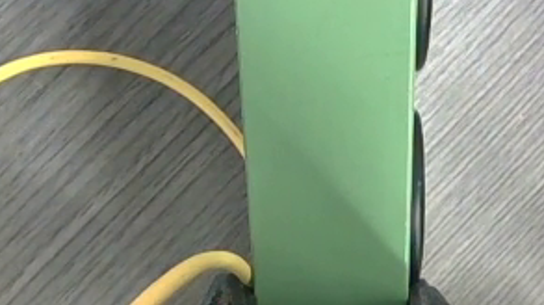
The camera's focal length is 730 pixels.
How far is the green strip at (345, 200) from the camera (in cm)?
12.2
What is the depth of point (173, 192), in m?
0.18
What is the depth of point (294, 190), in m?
0.12
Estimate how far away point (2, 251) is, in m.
0.17
